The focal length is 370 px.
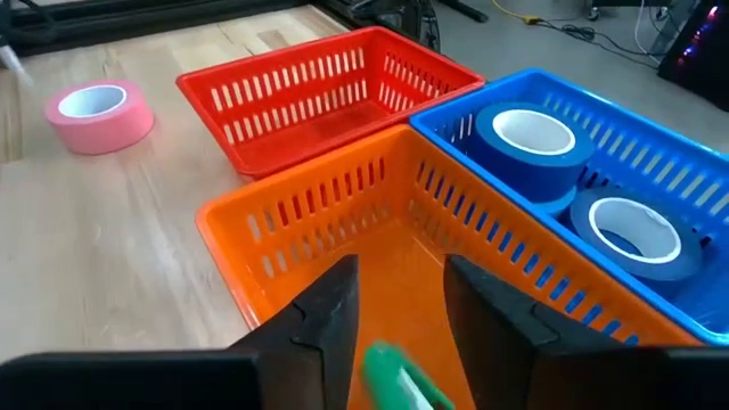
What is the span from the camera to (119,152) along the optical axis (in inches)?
10.21

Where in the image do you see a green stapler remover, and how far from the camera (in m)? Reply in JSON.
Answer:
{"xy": [398, 382], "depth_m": 0.140}

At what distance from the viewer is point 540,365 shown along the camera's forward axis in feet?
0.187

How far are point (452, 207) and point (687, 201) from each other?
0.128 meters

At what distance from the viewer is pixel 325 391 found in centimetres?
6.3

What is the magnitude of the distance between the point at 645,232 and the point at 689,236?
1.8 cm

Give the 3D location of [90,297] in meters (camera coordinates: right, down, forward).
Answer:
(-0.139, 0.046, 0.181)

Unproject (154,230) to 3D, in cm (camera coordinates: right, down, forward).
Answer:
(-12.5, 1.5, 21.2)

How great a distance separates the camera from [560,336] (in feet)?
0.199

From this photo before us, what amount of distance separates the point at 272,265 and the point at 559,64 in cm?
261.3

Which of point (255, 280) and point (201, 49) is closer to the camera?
point (255, 280)

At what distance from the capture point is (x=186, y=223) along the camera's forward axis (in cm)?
21.6

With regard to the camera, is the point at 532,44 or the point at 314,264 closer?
the point at 314,264

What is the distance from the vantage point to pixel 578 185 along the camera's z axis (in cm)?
23.4

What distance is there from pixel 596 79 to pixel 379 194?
2.487m

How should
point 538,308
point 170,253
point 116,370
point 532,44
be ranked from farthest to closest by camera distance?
point 532,44, point 170,253, point 538,308, point 116,370

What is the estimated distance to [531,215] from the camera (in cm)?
14.7

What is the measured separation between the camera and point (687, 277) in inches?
6.56
